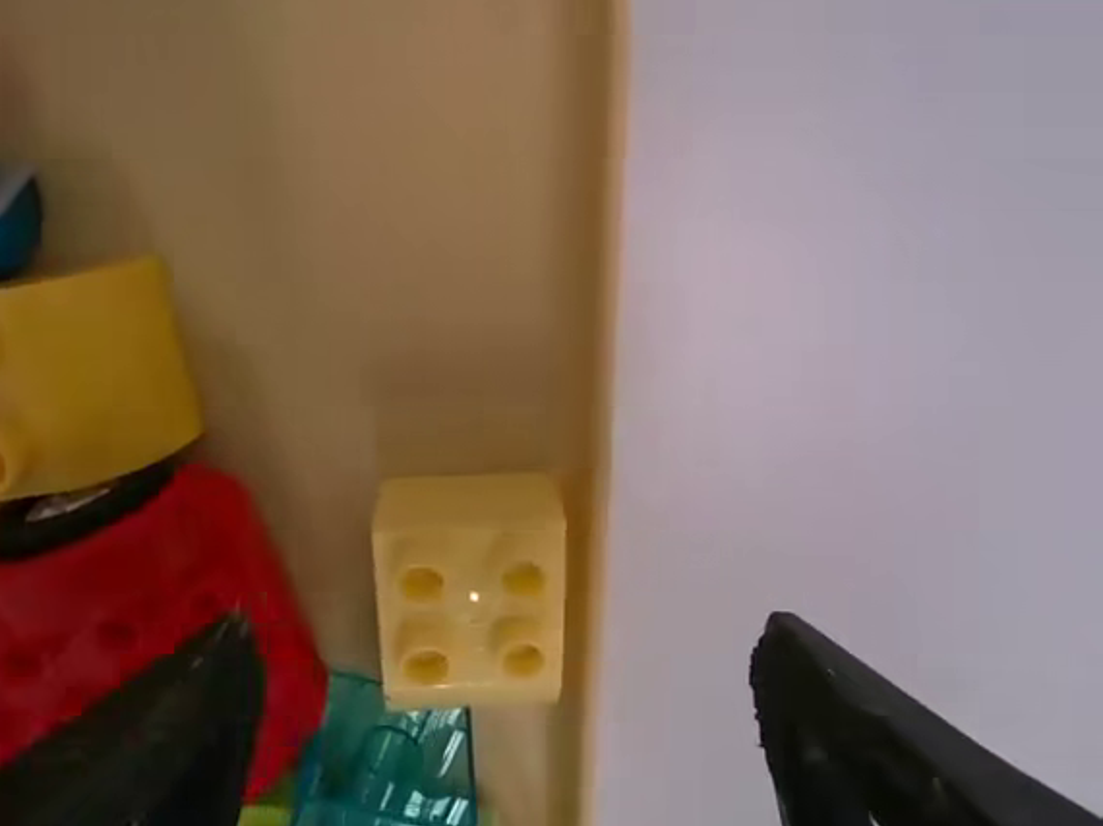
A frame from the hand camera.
For the small yellow four-stud block at (x=469, y=590), the width is 32 mm.
Of the larger yellow block at (x=18, y=387) and the small yellow four-stud block at (x=469, y=590), the one with the larger depth is the small yellow four-stud block.
The straight-line distance between the red wheeled block at (x=80, y=647) and the small yellow four-stud block at (x=469, y=590) is 61 mm.
